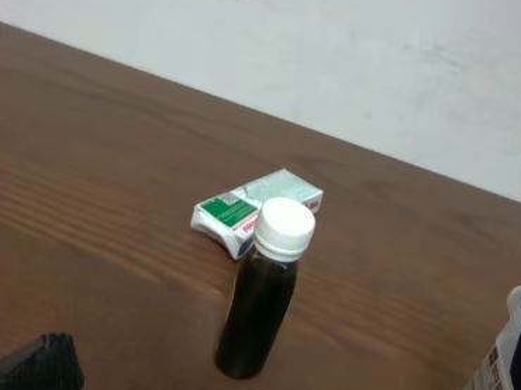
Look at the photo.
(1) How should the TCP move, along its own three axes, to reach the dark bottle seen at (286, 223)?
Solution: right 1 millimeter, down 45 millimeters and forward 131 millimeters
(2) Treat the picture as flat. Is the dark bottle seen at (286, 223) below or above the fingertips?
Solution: above
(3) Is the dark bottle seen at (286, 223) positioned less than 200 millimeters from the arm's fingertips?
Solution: yes
